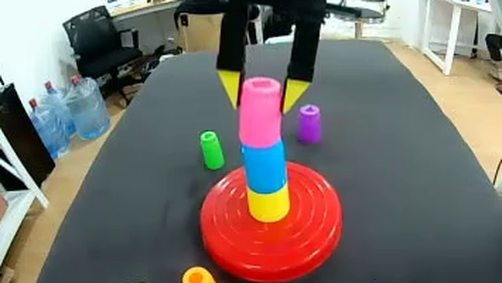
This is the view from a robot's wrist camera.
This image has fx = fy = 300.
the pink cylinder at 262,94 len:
6.3 centimeters
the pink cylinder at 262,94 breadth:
3.5 centimeters
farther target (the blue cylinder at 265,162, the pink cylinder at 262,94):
the blue cylinder
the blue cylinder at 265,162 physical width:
3.9 centimeters
